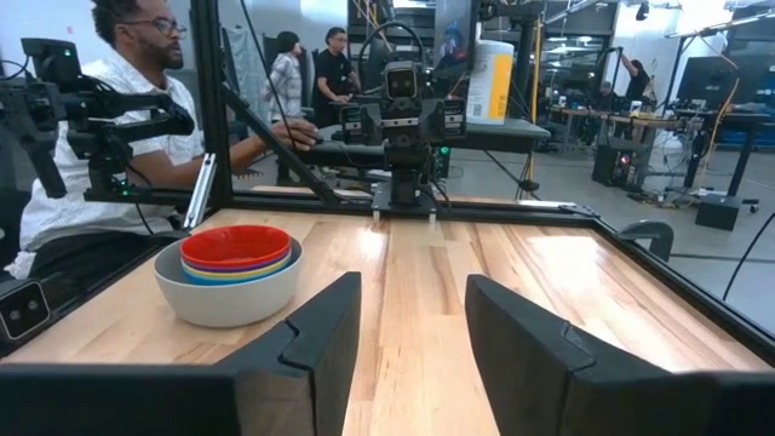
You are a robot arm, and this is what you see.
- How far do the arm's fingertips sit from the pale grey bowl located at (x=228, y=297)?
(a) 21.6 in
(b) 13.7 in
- (b)
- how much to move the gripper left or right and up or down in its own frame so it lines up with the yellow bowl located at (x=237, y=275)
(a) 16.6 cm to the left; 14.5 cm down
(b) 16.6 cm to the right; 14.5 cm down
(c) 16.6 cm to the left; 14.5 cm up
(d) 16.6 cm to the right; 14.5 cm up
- (a)
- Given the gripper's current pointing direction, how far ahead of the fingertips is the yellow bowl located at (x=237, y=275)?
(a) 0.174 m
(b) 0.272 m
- (b)
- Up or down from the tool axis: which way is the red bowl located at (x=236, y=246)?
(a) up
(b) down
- (b)
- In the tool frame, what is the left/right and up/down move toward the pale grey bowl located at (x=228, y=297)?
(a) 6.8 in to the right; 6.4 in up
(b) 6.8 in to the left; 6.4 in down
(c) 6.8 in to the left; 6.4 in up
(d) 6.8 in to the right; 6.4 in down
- (b)
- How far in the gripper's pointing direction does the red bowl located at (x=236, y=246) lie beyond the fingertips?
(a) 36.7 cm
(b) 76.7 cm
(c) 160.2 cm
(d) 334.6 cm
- (a)
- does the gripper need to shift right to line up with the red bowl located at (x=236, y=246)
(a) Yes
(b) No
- (b)
